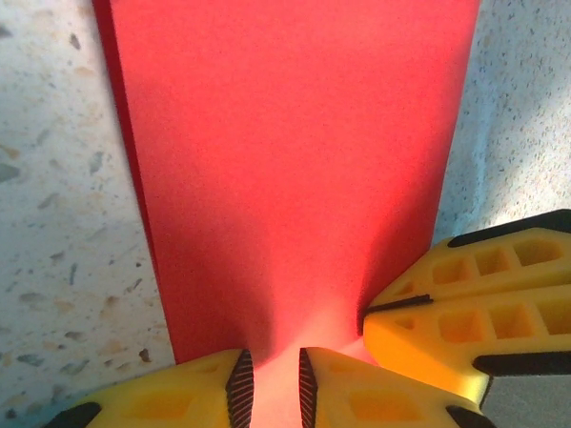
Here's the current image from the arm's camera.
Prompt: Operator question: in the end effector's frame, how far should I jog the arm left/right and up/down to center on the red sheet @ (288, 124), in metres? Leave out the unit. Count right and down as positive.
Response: 0.003, -0.056

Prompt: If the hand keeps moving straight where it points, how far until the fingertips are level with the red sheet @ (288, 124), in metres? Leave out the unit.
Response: 0.015

